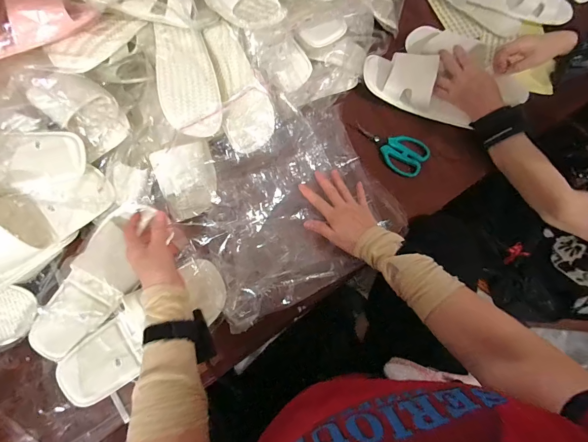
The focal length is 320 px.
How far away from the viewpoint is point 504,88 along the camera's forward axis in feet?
2.236

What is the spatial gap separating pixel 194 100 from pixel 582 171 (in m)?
0.832

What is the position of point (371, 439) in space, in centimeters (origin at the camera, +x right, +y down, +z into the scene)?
(6.2, 17.4, 25.8)

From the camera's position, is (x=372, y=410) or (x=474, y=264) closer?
(x=372, y=410)

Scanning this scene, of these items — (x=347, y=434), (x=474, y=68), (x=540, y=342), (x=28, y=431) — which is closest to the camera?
(x=347, y=434)

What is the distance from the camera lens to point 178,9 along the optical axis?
0.543 m

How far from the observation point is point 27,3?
47.3cm

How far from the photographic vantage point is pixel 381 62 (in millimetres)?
686

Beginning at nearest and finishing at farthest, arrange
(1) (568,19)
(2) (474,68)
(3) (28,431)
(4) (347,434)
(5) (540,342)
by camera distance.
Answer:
(4) (347,434) < (5) (540,342) < (3) (28,431) < (2) (474,68) < (1) (568,19)

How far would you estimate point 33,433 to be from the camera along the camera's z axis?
1.540 ft

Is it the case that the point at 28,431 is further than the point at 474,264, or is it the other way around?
the point at 474,264

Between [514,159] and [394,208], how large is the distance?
0.256 meters

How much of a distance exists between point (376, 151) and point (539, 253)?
18.61 inches

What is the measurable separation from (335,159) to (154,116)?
33.9 centimetres

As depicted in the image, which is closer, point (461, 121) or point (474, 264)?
point (461, 121)

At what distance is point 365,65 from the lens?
693 mm

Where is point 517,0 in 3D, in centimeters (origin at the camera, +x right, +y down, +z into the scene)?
(51.5, -50.8, 74.8)

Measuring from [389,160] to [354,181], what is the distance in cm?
9.6

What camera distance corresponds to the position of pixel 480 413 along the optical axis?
0.261m

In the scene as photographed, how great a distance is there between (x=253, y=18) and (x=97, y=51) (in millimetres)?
250

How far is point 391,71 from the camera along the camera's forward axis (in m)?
0.665

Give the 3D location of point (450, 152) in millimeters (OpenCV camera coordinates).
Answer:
(315, -138, 652)

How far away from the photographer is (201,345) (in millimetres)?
441
